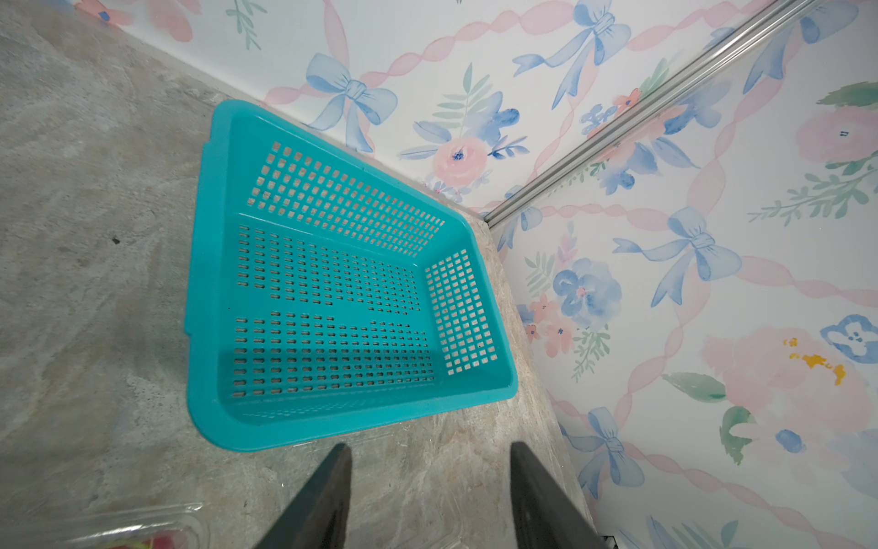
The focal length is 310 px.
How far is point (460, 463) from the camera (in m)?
0.411
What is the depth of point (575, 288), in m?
0.718
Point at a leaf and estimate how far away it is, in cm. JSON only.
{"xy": [699, 385], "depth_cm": 55.2}
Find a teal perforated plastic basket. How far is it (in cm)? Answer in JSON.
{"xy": [345, 332], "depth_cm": 36.3}
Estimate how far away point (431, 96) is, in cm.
51.3
